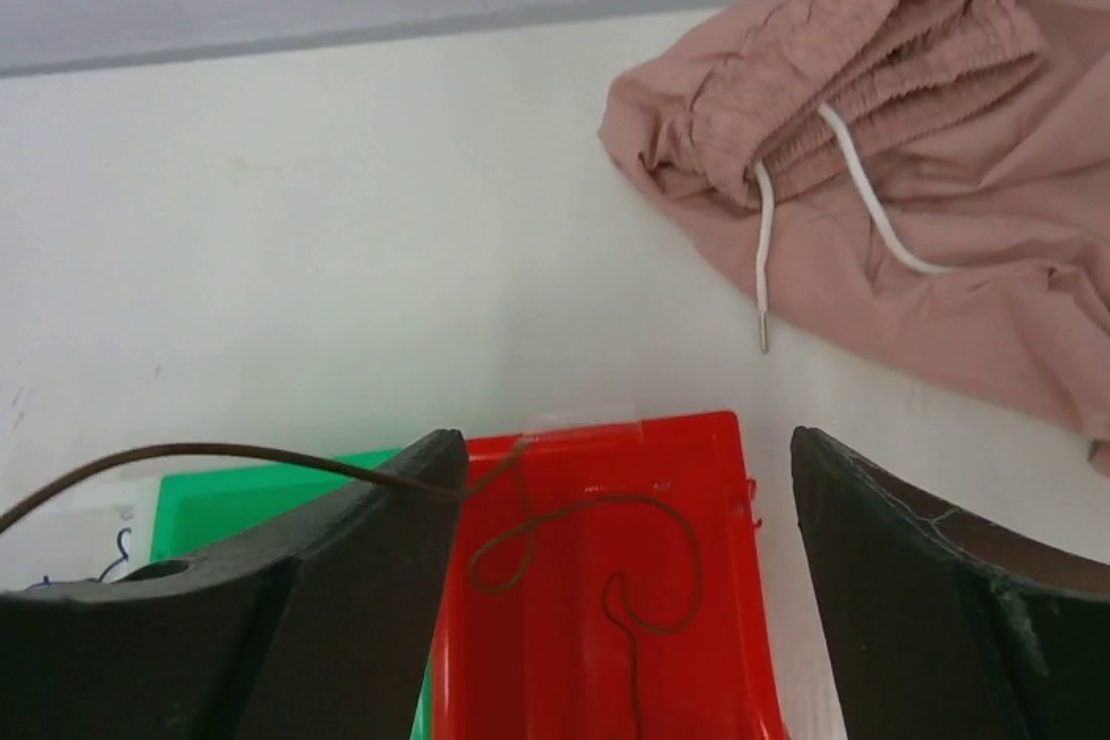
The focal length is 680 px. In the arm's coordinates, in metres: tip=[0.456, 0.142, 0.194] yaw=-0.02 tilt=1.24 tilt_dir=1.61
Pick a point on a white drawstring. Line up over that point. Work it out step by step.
White drawstring: pixel (924, 267)
Going straight down, the gripper lands at: (688, 528)
Error right in the image ≈ 0.113 m
Error up in the image ≈ 0.111 m
Image right, in the arm's axes = (cos(yaw), sin(yaw)) = (cos(-0.02), sin(-0.02)) = (1.000, -0.020)
Image up, in the arm's axes = (-sin(yaw), cos(yaw)) = (0.020, 1.000)
Move = error right × image right + error up × image up = 0.113 × (1.000, -0.020) + 0.111 × (0.020, 1.000) = (0.115, 0.109) m
New position = tip + move = (0.456, 0.142) + (0.115, 0.109) = (0.571, 0.251) m
Distance to move = √(0.115² + 0.109²) = 0.158 m
Already lined up (within 0.02 m)? 0.158 ≥ 0.02, so no
